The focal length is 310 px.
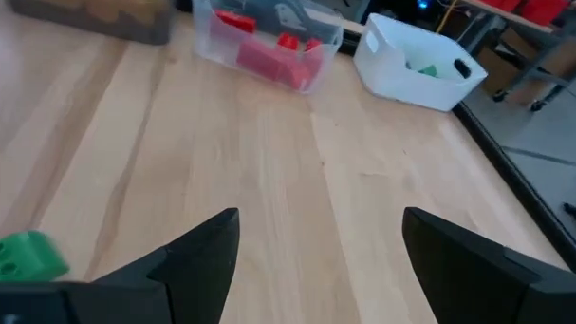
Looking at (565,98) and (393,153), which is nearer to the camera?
(393,153)

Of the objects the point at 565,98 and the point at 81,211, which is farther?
the point at 565,98

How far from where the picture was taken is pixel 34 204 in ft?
0.688

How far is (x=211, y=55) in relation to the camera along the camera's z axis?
1.310 ft

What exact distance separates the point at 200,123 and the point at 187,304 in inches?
10.53

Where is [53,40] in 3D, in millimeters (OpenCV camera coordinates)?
(-253, -131, 335)

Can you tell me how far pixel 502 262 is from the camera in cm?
6.5

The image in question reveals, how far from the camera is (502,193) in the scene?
16.10 inches

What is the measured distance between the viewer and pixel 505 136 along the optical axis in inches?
99.62

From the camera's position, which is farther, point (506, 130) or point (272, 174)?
point (506, 130)

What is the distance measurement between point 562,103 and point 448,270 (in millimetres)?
4859

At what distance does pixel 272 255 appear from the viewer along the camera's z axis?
240 mm

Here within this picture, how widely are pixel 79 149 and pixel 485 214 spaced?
1.410ft

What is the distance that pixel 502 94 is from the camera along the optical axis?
3022 mm

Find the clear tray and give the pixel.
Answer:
[266, 42]

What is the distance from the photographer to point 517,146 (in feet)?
8.103

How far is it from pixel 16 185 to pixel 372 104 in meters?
0.416

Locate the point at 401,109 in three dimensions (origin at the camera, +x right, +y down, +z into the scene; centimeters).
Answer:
(17.8, -8.1, 48.0)
